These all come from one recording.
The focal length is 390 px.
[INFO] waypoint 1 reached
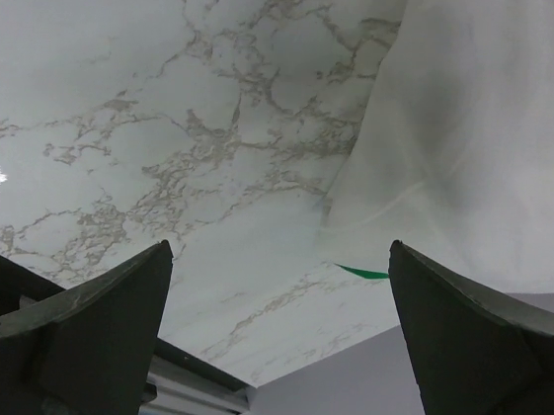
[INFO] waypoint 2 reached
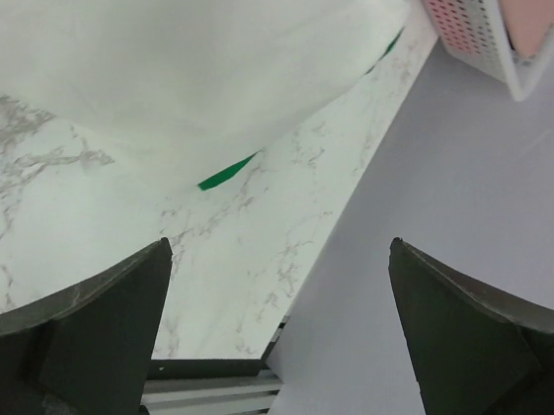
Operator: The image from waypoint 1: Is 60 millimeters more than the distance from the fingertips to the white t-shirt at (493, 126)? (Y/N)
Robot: N
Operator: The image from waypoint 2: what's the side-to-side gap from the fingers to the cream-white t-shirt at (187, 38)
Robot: Approximately 48 millimeters to the left.
